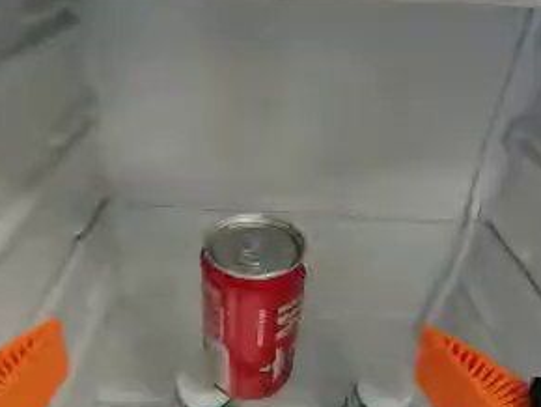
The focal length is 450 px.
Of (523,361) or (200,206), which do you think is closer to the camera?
(523,361)

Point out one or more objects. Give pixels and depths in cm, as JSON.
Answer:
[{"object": "red soda can", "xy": [252, 312], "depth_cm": 23.4}]

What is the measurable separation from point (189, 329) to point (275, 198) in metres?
0.196

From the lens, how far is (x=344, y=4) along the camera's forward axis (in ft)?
1.203

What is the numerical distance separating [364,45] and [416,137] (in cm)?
9.7

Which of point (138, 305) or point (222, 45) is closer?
point (222, 45)

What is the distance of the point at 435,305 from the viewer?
512 mm

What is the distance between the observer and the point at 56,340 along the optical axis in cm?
16.3

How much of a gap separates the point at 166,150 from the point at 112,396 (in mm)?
256

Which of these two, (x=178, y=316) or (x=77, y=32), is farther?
(x=178, y=316)

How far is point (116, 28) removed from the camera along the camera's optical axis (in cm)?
37.4

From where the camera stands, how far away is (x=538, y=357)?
1.157 ft

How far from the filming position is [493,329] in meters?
0.416

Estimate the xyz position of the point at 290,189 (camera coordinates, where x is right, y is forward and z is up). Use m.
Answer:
(0.019, 0.444, 0.013)

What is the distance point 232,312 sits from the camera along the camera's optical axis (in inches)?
9.23

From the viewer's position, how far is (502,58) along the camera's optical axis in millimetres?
387

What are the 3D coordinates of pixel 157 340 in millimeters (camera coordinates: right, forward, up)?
(-131, 499, -159)

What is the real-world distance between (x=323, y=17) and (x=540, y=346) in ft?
1.021
